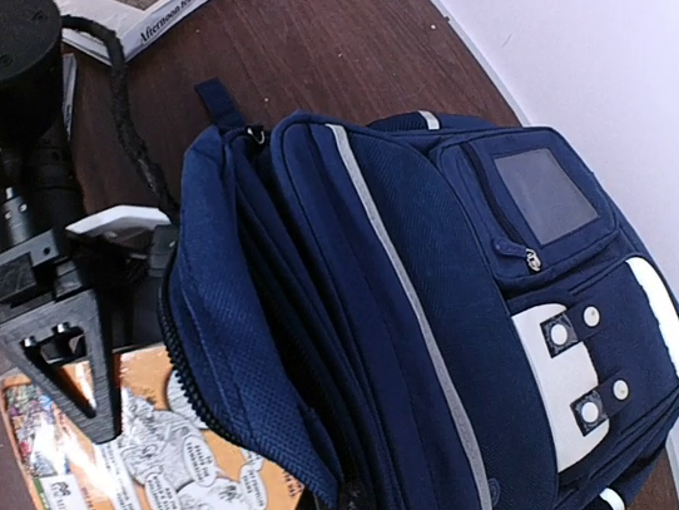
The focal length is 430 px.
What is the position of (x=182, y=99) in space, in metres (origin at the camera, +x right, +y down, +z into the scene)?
(-0.153, -0.154, 0.380)

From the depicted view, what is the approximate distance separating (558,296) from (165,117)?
370 millimetres

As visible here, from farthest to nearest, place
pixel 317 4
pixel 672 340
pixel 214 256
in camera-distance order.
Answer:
pixel 317 4, pixel 672 340, pixel 214 256

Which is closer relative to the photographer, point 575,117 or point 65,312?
point 65,312

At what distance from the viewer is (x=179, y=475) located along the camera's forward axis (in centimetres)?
19.1

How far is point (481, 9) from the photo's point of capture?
487 millimetres

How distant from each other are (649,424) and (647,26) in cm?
36.1

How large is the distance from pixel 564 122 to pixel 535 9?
0.464 ft

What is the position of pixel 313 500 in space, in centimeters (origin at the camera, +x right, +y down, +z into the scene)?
(-0.5, 5.0, 7.7)

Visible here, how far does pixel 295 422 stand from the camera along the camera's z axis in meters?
0.087

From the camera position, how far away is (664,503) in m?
0.354

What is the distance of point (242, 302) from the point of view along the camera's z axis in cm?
9.8

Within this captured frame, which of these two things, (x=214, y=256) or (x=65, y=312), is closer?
(x=214, y=256)

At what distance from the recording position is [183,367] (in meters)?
0.093

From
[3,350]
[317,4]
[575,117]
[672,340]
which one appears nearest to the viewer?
[3,350]

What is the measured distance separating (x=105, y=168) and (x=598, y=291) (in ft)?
1.382

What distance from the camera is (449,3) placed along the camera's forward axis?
1.745 ft

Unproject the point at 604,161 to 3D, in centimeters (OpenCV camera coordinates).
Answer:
(30.1, -10.9, 41.1)

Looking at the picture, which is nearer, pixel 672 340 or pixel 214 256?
pixel 214 256

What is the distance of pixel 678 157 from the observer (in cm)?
32.4

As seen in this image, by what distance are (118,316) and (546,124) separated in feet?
1.639

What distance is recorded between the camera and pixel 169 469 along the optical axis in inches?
7.50

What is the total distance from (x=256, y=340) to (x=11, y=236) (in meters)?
0.167
